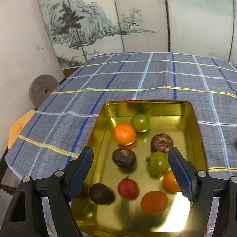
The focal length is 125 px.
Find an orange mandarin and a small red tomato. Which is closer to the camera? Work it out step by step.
Orange mandarin: pixel (124, 134), depth: about 21.3 cm
Small red tomato: pixel (127, 188), depth: about 15.2 cm
Depths: 15.2 < 21.3
Closer: small red tomato
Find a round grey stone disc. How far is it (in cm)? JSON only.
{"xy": [43, 90], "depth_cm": 126.4}
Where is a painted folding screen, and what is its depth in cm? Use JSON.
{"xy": [169, 14], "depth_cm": 60.6}
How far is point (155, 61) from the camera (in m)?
0.480
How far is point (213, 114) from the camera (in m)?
0.250
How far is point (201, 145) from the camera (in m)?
0.161
